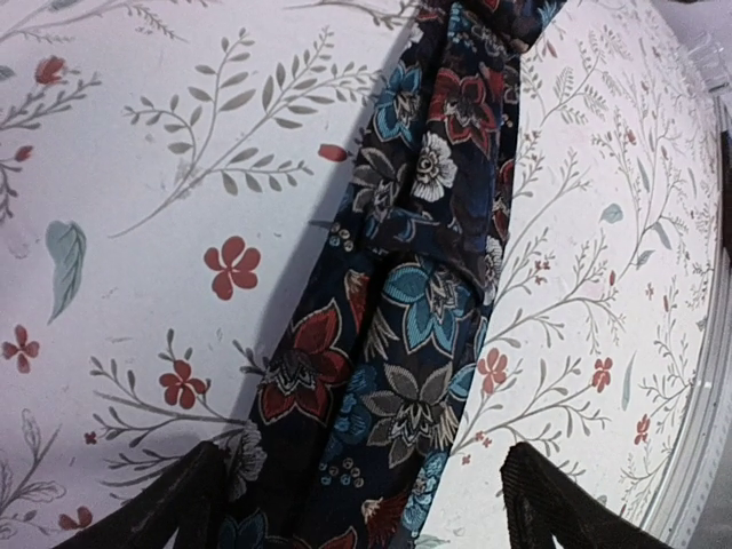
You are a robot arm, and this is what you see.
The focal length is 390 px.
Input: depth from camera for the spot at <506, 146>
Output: Its depth is about 5.6 in.
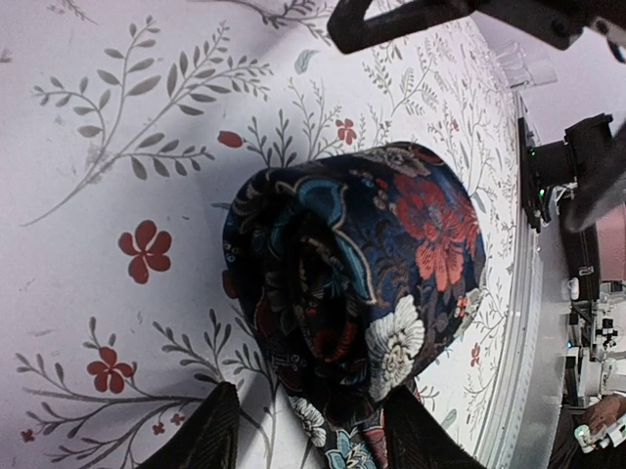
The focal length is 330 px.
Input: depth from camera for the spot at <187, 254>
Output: Its depth is about 3.8 in.
